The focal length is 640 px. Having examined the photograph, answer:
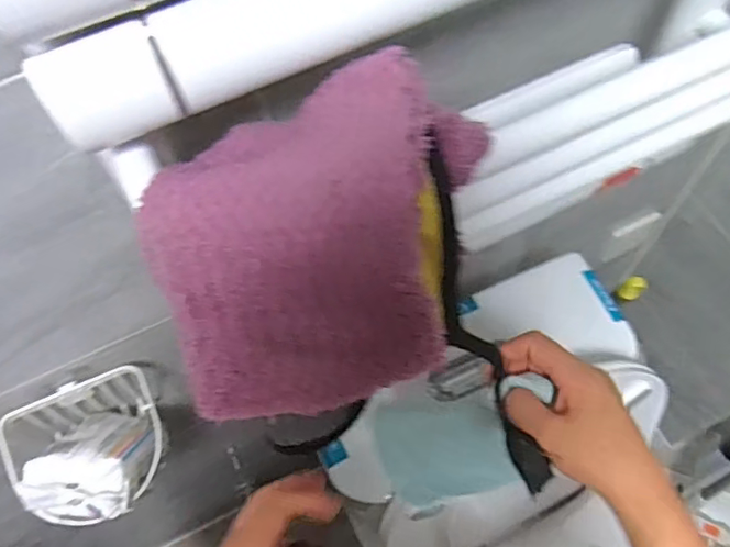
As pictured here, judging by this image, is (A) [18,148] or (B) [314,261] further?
(A) [18,148]

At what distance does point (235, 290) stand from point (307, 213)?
1.66 inches

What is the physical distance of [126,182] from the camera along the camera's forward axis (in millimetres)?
310

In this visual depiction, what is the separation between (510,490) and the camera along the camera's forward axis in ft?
2.93

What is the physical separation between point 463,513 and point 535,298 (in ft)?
1.12

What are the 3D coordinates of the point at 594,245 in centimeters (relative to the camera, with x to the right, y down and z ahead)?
(36.5, -4.5, 102.4)

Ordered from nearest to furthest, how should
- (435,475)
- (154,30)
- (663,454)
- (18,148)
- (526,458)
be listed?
(154,30) < (526,458) < (18,148) < (435,475) < (663,454)

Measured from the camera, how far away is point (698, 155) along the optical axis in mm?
930

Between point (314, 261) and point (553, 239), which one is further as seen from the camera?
point (553, 239)

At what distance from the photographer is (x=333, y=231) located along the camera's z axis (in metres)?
0.25

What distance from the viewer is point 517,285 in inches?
29.39

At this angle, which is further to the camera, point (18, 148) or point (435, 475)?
point (435, 475)

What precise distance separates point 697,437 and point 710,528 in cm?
17.9

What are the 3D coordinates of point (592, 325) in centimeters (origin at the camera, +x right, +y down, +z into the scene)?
(25.1, 5.8, 71.1)

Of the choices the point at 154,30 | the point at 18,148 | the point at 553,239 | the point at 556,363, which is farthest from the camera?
the point at 553,239

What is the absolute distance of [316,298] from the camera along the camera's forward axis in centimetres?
26.2

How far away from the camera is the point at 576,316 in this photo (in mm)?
716

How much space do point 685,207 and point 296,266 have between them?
0.94 metres

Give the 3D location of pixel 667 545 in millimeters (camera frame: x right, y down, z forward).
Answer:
(169, 152, 359)

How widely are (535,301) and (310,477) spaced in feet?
1.22

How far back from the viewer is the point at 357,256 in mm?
254

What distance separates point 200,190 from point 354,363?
3.82 inches

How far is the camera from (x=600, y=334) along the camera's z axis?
0.71 metres
